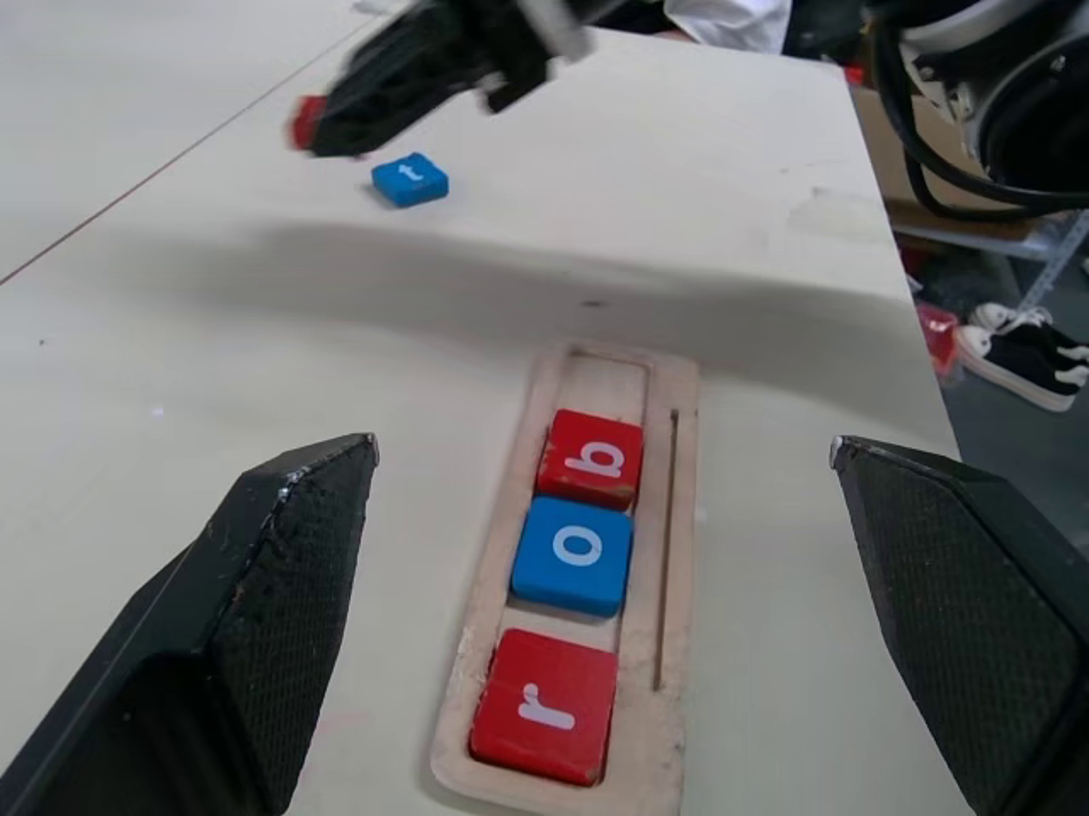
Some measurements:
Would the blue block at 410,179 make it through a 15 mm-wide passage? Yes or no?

no

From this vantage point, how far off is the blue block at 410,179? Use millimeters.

344 mm

